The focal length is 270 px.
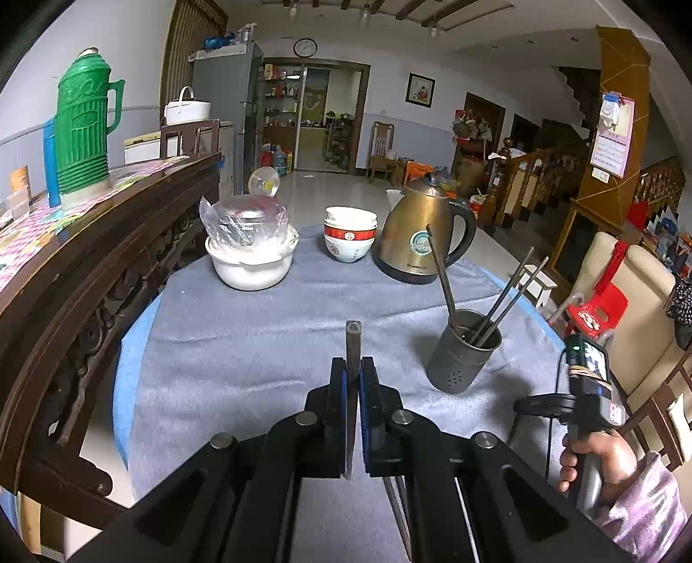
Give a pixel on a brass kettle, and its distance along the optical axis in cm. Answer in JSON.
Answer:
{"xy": [419, 236], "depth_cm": 53.6}

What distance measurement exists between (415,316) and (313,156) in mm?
4874

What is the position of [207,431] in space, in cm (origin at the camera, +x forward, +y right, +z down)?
(25.7, -16.7, 17.8)

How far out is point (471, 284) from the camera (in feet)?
2.052

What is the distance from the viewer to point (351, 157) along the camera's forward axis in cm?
440.4

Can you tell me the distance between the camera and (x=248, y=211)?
423mm

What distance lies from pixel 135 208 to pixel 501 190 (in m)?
3.452

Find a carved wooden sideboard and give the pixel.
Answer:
[84, 280]

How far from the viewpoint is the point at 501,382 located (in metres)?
0.373

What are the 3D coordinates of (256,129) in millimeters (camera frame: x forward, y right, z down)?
(2983, -1151, -1983)

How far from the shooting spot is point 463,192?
174.76 inches

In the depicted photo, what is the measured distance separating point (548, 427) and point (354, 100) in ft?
16.865

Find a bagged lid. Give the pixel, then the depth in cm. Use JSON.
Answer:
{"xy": [252, 253], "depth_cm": 43.7}

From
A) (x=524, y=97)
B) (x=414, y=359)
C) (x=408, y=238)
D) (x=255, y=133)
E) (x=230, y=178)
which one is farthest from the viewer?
(x=524, y=97)

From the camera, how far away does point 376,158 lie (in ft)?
13.877

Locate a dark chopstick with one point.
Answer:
[353,337]

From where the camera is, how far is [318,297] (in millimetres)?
507

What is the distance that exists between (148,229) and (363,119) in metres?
4.509

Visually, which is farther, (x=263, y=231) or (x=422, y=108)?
(x=422, y=108)

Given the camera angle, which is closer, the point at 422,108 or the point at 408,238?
the point at 408,238

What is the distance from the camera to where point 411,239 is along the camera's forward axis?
542 mm

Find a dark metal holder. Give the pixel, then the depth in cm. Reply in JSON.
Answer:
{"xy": [463, 355], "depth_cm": 31.1}
